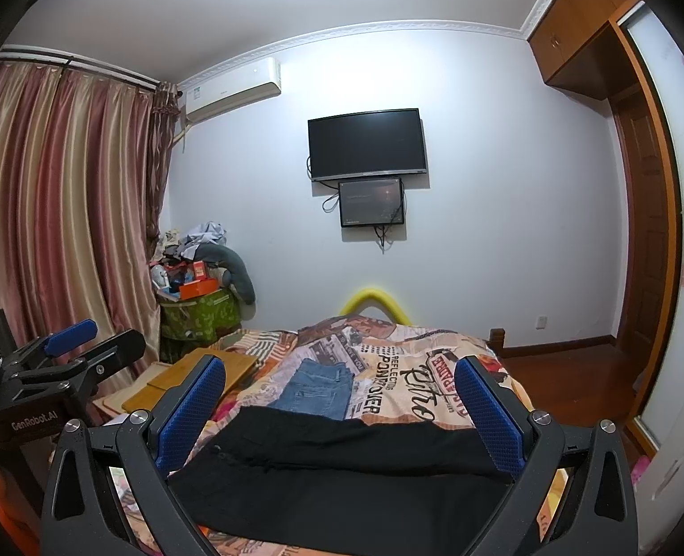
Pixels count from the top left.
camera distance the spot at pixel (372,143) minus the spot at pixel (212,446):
3.6 feet
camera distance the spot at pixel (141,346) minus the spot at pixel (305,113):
-4.7 feet
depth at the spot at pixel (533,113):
4.3 feet
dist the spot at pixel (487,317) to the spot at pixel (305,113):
6.2 feet
